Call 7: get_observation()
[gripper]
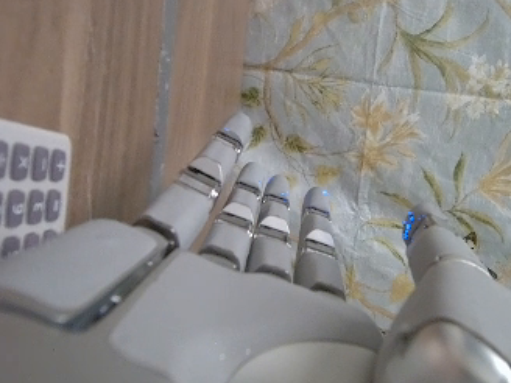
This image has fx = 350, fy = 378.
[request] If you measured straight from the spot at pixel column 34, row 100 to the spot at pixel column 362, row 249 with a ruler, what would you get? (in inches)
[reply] roughly 17.0 inches
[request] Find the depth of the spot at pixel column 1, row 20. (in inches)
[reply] roughly 4.1 inches
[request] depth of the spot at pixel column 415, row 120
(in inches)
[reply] roughly 17.2 inches
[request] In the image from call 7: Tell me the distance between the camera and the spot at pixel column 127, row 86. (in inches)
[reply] roughly 6.8 inches
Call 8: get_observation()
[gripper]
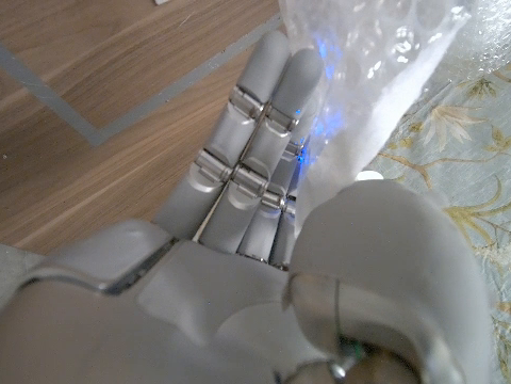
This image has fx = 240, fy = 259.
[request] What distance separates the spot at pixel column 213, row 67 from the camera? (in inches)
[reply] roughly 15.4 inches
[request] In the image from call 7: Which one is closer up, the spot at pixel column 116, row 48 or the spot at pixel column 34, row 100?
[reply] the spot at pixel column 34, row 100
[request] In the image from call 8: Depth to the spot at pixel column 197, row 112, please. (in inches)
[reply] roughly 16.9 inches
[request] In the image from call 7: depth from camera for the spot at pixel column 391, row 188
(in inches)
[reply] roughly 18.1 inches
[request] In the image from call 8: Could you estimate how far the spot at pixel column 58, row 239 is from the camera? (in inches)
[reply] roughly 18.0 inches
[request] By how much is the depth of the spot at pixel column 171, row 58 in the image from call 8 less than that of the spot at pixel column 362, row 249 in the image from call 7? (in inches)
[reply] 4.9 inches
